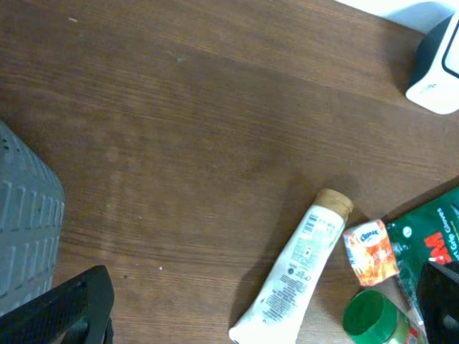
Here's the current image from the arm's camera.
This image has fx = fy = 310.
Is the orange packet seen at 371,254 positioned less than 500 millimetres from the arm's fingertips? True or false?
true
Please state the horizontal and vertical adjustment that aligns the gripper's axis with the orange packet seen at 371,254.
136 millimetres right, then 199 millimetres down
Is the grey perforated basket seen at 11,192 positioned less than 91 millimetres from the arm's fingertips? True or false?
false
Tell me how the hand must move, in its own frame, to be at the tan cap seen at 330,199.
78 millimetres right, then 124 millimetres down, then 257 millimetres forward
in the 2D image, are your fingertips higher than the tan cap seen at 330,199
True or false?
false
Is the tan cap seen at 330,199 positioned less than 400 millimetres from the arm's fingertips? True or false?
true
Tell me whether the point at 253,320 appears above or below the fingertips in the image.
below
